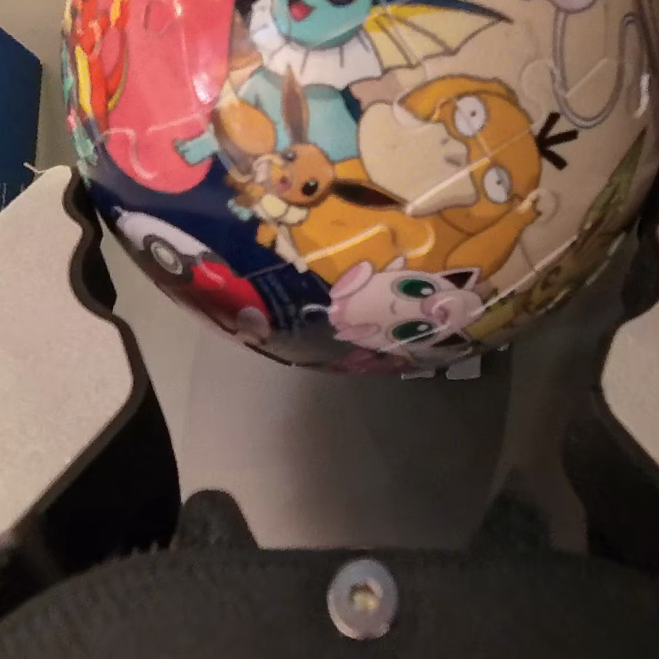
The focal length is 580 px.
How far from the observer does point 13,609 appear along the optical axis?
2.60 inches

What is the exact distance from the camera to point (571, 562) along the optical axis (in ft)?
0.185

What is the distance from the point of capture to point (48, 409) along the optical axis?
0.247ft

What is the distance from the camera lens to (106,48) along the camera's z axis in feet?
0.267

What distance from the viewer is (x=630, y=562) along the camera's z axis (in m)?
0.073

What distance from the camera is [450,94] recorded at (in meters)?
0.070

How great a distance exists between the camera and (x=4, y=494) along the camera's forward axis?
0.069 meters

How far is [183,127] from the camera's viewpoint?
78 mm

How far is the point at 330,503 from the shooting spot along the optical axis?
19.9 centimetres
